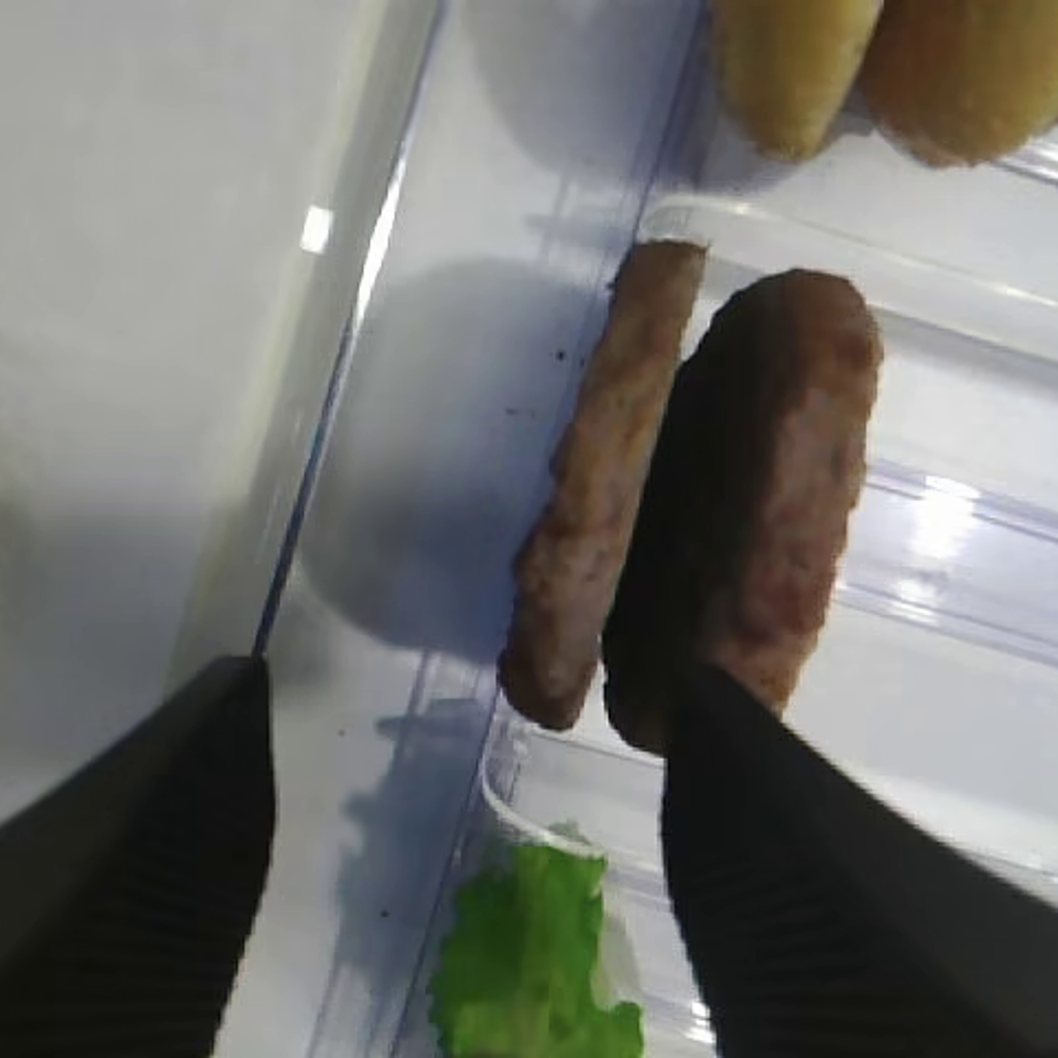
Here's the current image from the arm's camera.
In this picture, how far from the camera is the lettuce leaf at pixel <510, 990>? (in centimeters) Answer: 22.5 cm
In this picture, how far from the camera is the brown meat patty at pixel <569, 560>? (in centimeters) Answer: 15.9 cm
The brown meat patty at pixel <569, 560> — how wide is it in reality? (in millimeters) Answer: 14 mm
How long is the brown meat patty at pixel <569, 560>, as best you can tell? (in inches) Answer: 3.2 in
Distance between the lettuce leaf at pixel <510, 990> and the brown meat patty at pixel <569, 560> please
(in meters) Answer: 0.114 m
